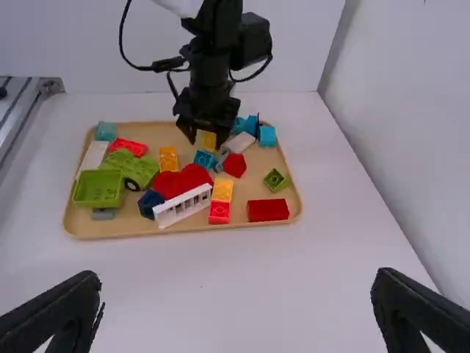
The small yellow block at x=222, y=191 right of the gripper? Return a boolean.
false
How far in the gripper's pointing direction does the red block at x=260, y=209 lie beyond the fingertips?
approx. 326 mm
Work out how far the small yellow block at x=222, y=191 is from the camera's viewpoint.
approx. 479 mm
